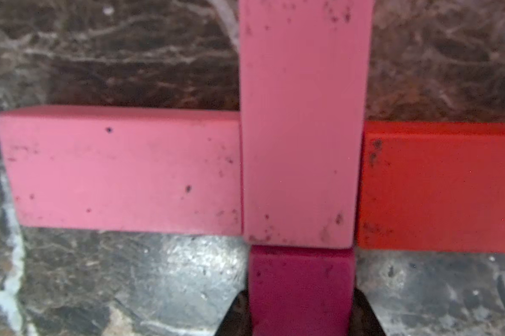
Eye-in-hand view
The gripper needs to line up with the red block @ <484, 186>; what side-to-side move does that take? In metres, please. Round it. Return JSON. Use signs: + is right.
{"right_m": 0.04}

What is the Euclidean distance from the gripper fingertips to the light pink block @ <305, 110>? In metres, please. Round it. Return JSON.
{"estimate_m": 0.06}

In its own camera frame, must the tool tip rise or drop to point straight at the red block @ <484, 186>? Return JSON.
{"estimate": "up"}

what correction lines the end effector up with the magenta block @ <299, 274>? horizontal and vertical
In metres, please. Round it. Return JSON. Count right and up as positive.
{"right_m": 0.00, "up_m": 0.02}

